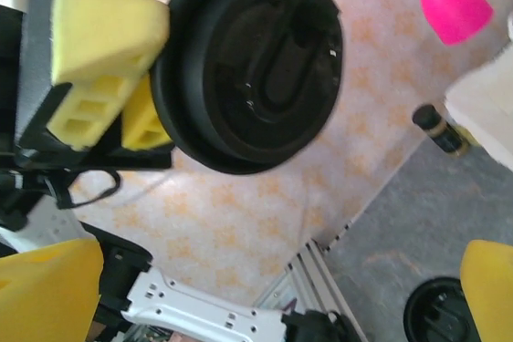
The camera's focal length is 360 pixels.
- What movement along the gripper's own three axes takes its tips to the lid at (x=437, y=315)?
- Move 6.7 inches right, 11.2 inches down and 7.3 inches forward.
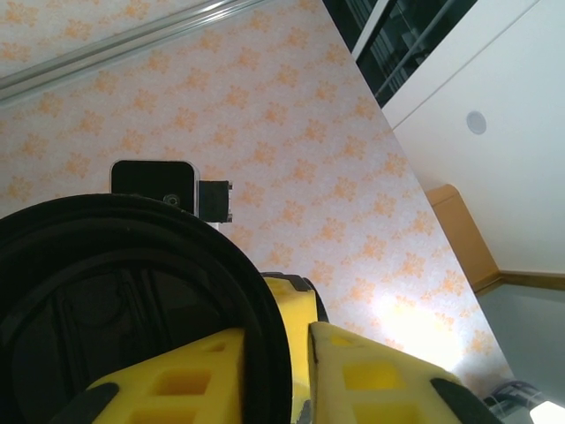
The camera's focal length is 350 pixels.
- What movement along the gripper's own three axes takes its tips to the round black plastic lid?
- Move 1.8 inches left, 0.5 inches up and 0.3 inches forward.
